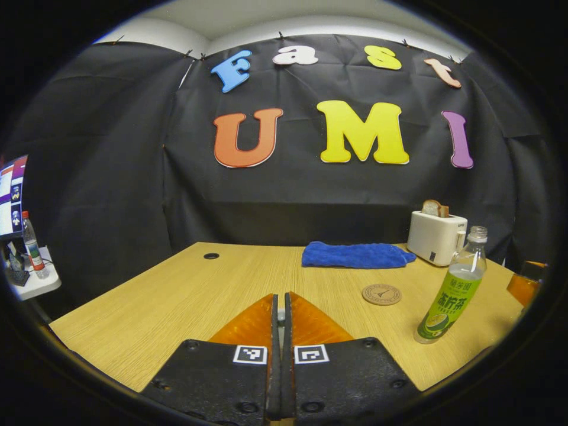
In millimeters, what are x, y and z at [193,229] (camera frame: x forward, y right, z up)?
(789, -413, -82)

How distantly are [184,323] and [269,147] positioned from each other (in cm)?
68.8

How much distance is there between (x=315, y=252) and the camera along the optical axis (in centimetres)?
54.9

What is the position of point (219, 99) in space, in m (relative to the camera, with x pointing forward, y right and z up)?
(0.724, -0.306, 0.630)

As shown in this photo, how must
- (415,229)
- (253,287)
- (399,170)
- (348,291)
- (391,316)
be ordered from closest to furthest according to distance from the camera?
(391,316)
(348,291)
(253,287)
(415,229)
(399,170)

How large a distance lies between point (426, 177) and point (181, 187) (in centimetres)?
101.6

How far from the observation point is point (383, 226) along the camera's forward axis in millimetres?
612

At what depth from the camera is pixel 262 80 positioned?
2.236 ft

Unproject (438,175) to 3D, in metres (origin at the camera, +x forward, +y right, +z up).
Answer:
(0.524, 0.584, 0.165)

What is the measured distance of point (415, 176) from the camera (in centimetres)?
55.3

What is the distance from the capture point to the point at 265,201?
68.5 centimetres

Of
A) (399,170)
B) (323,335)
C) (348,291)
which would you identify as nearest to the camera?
(323,335)

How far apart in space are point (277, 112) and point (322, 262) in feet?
2.202

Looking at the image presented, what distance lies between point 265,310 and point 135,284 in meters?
0.429

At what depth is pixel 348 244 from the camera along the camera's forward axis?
655 mm

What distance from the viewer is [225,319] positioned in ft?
0.861

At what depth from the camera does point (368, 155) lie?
59.8 cm

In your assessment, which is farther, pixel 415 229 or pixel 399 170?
pixel 399 170

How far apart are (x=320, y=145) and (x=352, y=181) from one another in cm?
18.7

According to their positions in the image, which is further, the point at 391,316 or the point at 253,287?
the point at 253,287

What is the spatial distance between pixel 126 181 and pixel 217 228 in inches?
19.25

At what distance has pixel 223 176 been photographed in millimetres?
726
